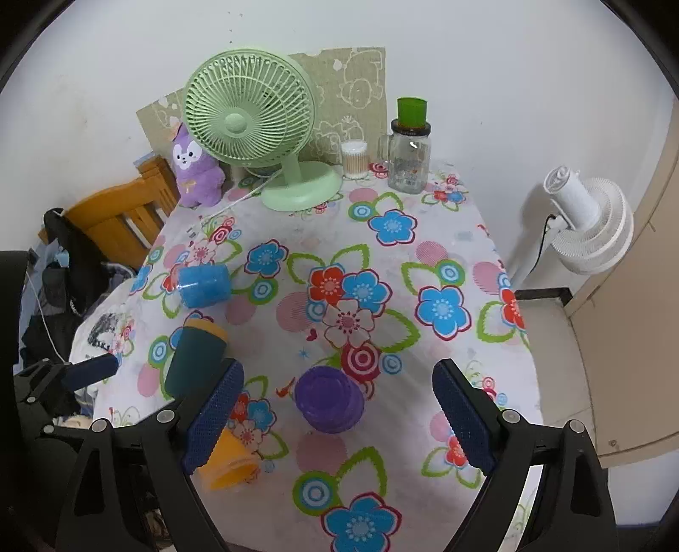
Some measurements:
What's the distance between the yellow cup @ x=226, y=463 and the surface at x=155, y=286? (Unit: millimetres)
~387 millimetres
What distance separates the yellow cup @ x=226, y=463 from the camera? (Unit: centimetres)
~20.1 centimetres
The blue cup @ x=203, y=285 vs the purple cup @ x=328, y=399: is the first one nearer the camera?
No
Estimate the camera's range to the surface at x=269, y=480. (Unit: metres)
~0.238 metres
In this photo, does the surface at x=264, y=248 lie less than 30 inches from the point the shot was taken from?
Yes
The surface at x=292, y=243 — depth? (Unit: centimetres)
~44.1 centimetres
